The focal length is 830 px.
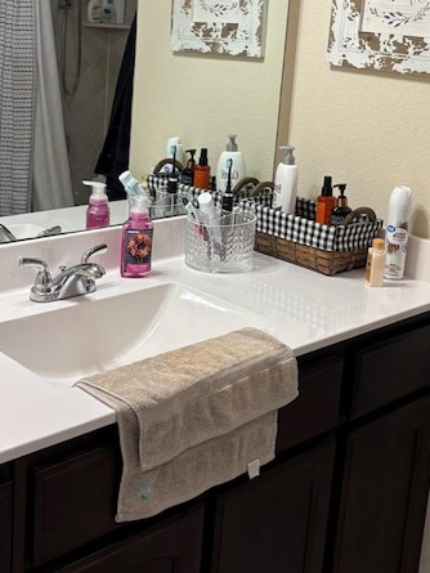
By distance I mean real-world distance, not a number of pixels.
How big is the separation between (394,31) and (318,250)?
1.80 ft

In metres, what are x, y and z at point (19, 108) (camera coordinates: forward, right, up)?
(1.67, -0.40, 0.37)

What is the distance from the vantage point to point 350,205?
2134 millimetres

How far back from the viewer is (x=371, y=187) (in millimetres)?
2075

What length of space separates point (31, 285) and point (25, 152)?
280 millimetres

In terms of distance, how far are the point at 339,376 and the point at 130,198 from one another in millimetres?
619

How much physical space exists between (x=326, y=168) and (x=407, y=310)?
52cm

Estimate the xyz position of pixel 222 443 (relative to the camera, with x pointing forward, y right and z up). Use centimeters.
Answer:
(144, 1, -26)

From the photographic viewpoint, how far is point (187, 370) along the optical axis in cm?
137

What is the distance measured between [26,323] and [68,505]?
432mm

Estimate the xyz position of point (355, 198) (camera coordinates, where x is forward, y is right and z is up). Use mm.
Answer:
(2118, 361, 225)

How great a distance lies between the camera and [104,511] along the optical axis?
4.29 ft

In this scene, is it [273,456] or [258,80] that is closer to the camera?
[273,456]

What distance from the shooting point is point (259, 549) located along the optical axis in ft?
5.41

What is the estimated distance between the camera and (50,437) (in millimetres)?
1179

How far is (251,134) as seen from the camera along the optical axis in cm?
218

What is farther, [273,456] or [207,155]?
[207,155]

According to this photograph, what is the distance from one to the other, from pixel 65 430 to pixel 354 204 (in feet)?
3.84

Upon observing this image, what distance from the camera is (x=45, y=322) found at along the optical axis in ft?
5.26

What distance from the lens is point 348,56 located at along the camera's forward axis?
2026 millimetres

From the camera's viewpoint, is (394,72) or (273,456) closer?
(273,456)
